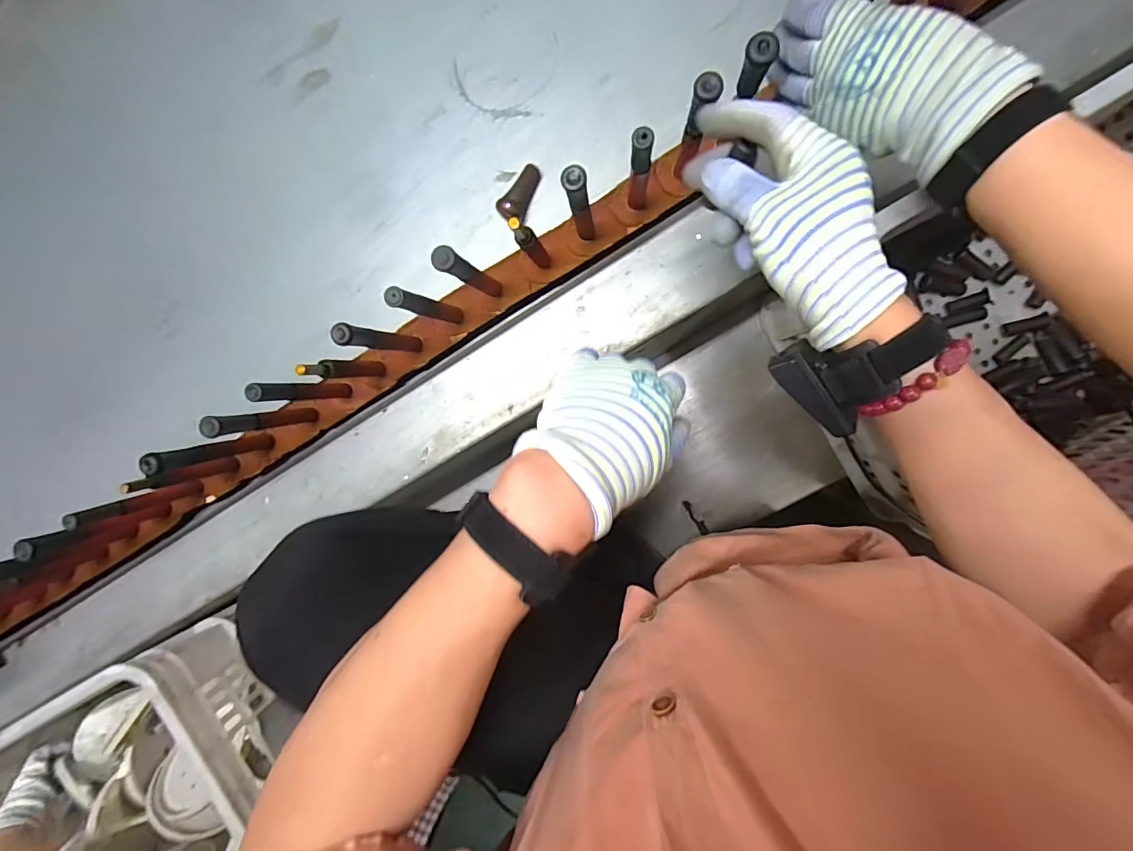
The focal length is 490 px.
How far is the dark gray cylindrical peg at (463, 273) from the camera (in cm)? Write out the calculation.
Edge pixels: (433, 250), (499, 297)
Physical size ~ 7.3 cm
Size in pixels = sqrt((499 - 433)**2 + (297 - 250)**2) = 81 px
Distance = focal length * physical size / size in pixels = 490 * 7.3 / 81 = 44.2 cm
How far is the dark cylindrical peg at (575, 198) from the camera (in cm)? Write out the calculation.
Edge pixels: (572, 164), (584, 241)
Physical size ~ 6.7 cm
Size in pixels = sqrt((584 - 572)**2 + (241 - 164)**2) = 78 px
Distance = focal length * physical size / size in pixels = 490 * 6.7 / 78 = 42.1 cm
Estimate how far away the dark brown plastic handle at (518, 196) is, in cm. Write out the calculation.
Edge pixels: (540, 170), (502, 218)
Physical size ~ 6.3 cm
Size in pixels = sqrt((540 - 502)**2 + (218 - 170)**2) = 61 px
Distance = focal length * physical size / size in pixels = 490 * 6.3 / 61 = 50.6 cm
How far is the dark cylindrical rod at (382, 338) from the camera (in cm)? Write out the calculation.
Edge pixels: (330, 333), (422, 343)
Physical size ~ 8.6 cm
Size in pixels = sqrt((422 - 330)**2 + (343 - 333)**2) = 93 px
Distance = focal length * physical size / size in pixels = 490 * 8.6 / 93 = 45.3 cm
